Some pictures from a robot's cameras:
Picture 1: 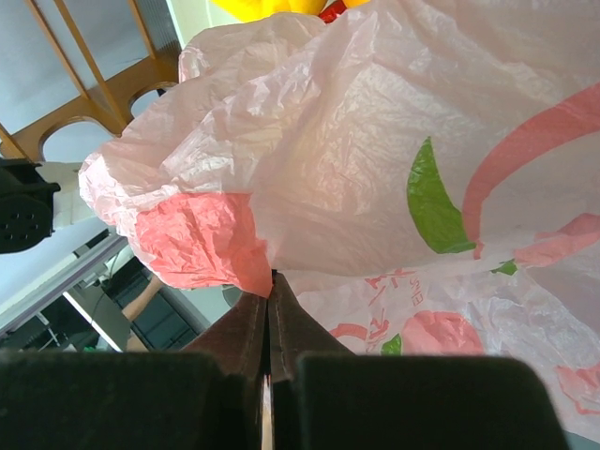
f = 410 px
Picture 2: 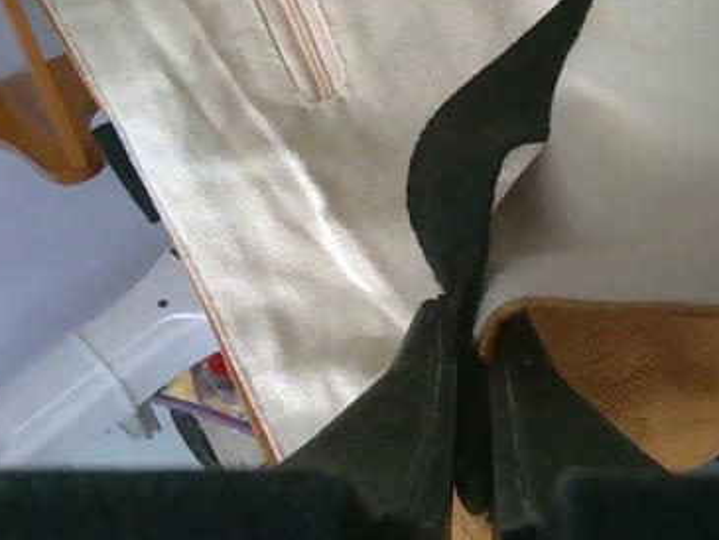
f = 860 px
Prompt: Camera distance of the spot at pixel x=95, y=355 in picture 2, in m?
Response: 0.563

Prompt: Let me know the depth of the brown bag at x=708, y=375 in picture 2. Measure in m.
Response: 0.129

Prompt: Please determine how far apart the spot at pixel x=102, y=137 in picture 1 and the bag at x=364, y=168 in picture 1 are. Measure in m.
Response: 0.757

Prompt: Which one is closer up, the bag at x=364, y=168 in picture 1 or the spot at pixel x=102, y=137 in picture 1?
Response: bag at x=364, y=168 in picture 1

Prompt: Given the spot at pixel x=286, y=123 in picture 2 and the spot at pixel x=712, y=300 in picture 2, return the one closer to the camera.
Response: spot at pixel x=712, y=300 in picture 2

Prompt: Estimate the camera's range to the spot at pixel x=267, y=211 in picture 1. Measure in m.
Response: 0.141

